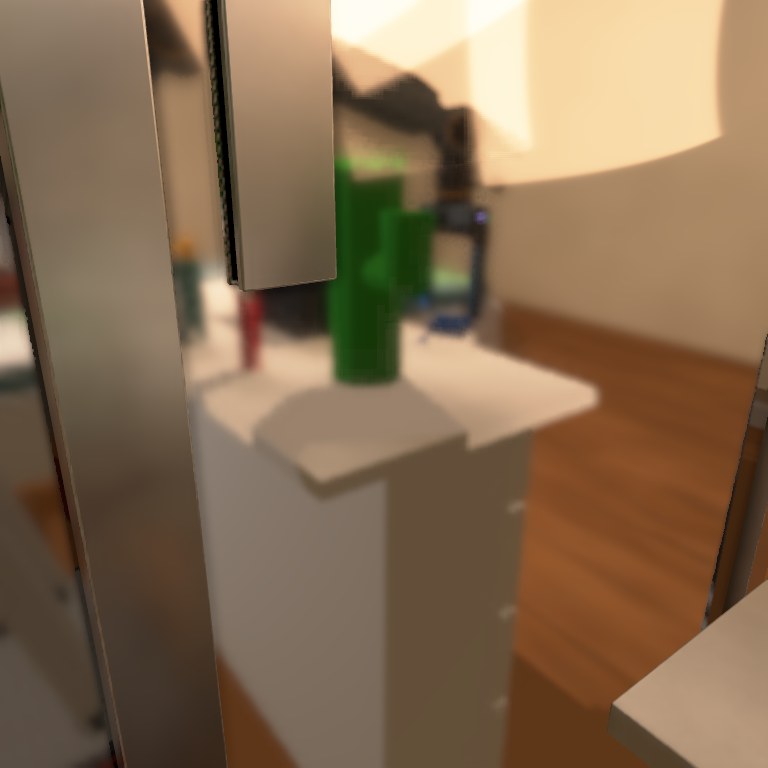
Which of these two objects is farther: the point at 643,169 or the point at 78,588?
the point at 643,169

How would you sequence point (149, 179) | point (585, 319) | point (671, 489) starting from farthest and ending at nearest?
1. point (671, 489)
2. point (585, 319)
3. point (149, 179)

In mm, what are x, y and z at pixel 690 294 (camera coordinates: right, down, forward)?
(307, -90, 650)

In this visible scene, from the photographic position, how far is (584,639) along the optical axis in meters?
0.728

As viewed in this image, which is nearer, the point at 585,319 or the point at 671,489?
the point at 585,319

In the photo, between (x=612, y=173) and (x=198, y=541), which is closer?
(x=198, y=541)

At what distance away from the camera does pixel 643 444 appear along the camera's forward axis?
2.233 feet

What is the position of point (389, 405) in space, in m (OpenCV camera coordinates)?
(0.004, 0.015, 0.448)

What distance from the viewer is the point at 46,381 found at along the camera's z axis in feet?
0.993

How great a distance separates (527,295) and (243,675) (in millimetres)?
342

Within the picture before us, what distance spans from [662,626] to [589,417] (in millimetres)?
418

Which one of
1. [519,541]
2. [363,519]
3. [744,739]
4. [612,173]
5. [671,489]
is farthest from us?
[671,489]

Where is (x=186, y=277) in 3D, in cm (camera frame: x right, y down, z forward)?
(-10.3, -5.5, 33.7)

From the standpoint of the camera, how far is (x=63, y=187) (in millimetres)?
269

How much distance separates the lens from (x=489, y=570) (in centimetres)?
57.8

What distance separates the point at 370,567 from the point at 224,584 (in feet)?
0.389

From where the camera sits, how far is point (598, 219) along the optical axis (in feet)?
1.731

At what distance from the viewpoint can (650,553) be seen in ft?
2.516

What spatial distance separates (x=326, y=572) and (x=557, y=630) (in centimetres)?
34.3

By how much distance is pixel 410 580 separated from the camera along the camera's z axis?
0.516 meters

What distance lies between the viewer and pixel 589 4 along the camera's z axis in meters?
0.453

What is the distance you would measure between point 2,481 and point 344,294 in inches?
8.20

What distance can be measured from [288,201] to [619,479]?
481mm
